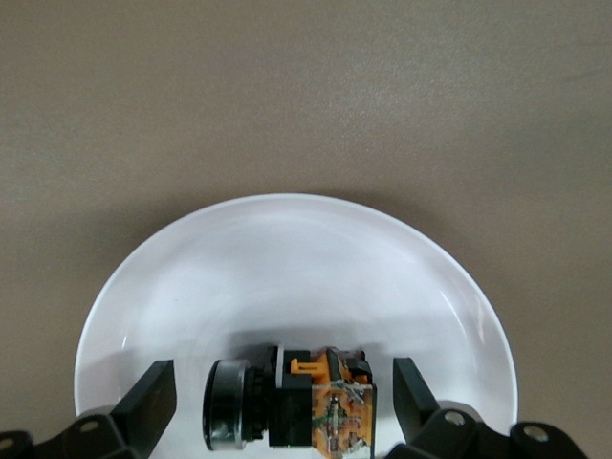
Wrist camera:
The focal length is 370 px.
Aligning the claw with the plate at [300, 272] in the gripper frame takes 1 centimetre to the right and 4 centimetres up.
